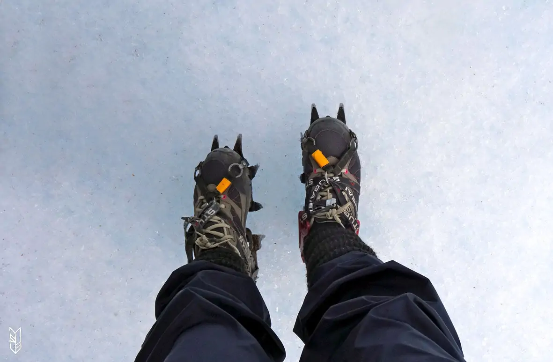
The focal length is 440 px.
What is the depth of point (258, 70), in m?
0.86
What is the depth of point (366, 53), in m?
0.86
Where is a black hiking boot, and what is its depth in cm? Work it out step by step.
Location: (329, 174)
Endpoints: (305, 260), (340, 103)
Apparent span = sqrt((340 - 305)^2 + (260 - 103)^2) = 161 px
Actual span ≈ 29.9 cm
Distance = focal length * actual span / apparent span = 440 * 29.9 / 161 = 81.7 cm
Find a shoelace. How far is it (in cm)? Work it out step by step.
Location: (211, 231)
Endpoints: (198, 199), (239, 254)
Apparent span = sqrt((239 - 198)^2 + (254 - 199)^2) = 69 px
Actual span ≈ 12.4 cm
Distance = focal length * actual span / apparent span = 440 * 12.4 / 69 = 79.1 cm
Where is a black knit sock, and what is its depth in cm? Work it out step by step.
Location: (329, 245)
Endpoints: (303, 254), (357, 236)
Apparent span = sqrt((357 - 303)^2 + (254 - 236)^2) = 57 px
Actual span ≈ 9.9 cm
Distance = focal length * actual span / apparent span = 440 * 9.9 / 57 = 76.4 cm
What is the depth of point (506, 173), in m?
0.85
